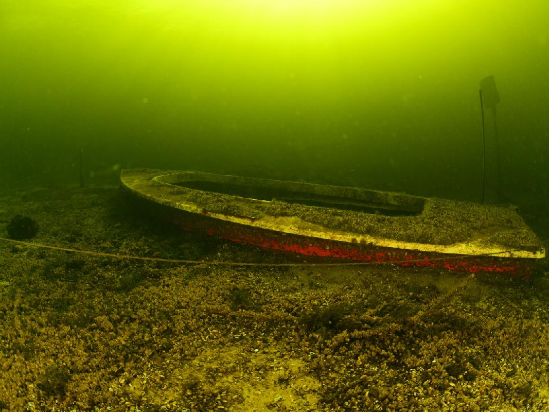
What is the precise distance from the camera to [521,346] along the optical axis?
5.01 metres

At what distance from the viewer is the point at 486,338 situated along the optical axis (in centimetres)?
515

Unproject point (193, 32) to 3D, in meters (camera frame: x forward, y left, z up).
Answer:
(32.64, 7.65, 16.41)

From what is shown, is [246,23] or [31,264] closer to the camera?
[31,264]

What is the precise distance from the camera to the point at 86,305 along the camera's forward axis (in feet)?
19.9

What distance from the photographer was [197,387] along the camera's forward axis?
13.9 feet

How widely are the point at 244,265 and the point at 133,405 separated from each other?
384 centimetres

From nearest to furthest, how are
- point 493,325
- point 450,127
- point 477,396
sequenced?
point 477,396 → point 493,325 → point 450,127

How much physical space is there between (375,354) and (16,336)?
5.37m

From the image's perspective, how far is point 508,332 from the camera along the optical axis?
528 cm

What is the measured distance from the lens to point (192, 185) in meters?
13.0

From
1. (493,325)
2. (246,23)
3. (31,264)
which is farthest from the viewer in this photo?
(246,23)

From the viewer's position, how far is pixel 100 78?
91.4 ft

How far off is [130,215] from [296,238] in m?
6.26

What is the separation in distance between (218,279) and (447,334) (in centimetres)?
419

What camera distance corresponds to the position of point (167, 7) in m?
31.0

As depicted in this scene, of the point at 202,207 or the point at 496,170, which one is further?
the point at 496,170

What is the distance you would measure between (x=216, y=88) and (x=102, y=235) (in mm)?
21156

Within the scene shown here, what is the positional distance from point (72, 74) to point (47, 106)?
5.02m

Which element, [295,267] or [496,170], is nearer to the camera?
[295,267]

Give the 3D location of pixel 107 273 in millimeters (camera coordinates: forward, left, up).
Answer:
(7455, 3609, -1452)

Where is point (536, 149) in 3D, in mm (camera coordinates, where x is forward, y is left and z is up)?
(18808, -14486, 3105)

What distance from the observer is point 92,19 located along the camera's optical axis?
31.8m
